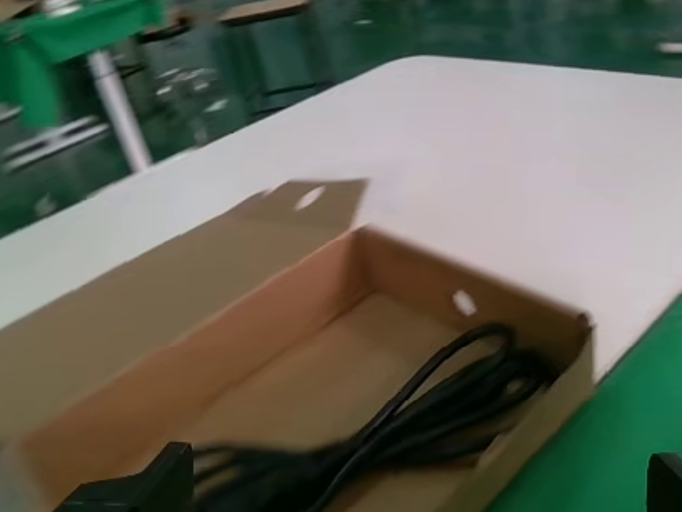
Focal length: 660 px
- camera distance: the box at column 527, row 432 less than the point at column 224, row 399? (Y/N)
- Y.
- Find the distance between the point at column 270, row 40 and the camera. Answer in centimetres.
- That's 425.9 centimetres.
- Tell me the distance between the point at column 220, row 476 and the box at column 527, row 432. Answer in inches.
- Around 5.8 inches, point to point.
